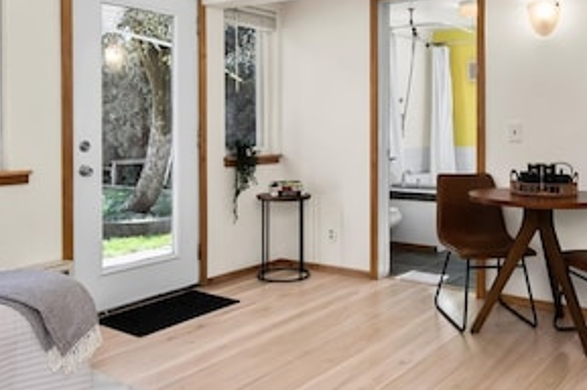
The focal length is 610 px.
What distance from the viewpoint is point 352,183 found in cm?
471

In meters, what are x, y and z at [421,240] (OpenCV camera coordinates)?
(1.20, 0.41, 5.64)

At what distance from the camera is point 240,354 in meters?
3.25

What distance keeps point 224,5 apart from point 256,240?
185 cm

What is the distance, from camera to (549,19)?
3.46 m

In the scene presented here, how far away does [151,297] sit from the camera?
4.24 m

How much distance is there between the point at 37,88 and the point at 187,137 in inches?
43.0

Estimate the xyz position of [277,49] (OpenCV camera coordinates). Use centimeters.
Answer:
(-13, -123, 502)

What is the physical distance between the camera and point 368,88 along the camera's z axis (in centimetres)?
452

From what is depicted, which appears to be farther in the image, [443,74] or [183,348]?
[443,74]

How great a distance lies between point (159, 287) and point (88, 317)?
1.71m

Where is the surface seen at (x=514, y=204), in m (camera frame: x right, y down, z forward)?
(1.14, 0.04, 3.04)

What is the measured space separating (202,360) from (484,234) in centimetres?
189

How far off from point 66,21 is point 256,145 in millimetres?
1849

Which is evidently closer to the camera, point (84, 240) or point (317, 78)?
point (84, 240)

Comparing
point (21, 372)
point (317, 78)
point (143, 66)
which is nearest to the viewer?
point (21, 372)

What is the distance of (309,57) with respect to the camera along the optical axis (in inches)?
191

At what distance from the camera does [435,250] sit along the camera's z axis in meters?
5.63

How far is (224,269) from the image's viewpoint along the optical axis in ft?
15.4

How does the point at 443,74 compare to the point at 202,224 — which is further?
the point at 443,74

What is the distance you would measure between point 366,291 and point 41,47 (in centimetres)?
259

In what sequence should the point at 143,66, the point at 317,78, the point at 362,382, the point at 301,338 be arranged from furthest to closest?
the point at 317,78, the point at 143,66, the point at 301,338, the point at 362,382

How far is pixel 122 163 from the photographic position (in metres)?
4.04
